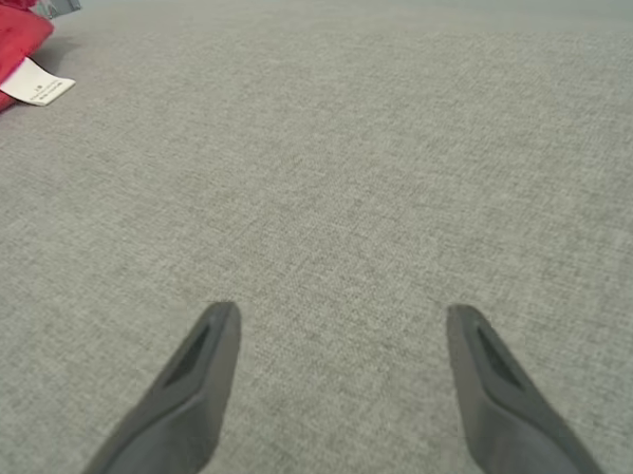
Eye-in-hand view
distance camera to the spot at (329,381): 4.8 inches.
camera depth of the spot at (384,335): 5.0 inches.
the spot at (541,42) camera range: 9.4 inches.
viewer distance to the spot at (373,181): 6.9 inches.
the spot at (318,29) observed depth: 11.6 inches.
sensor-to-spot at (534,416) distance: 2.9 inches.
depth of the spot at (35,416): 5.2 inches.
the spot at (373,181) / the spot at (384,335) distance: 2.5 inches.
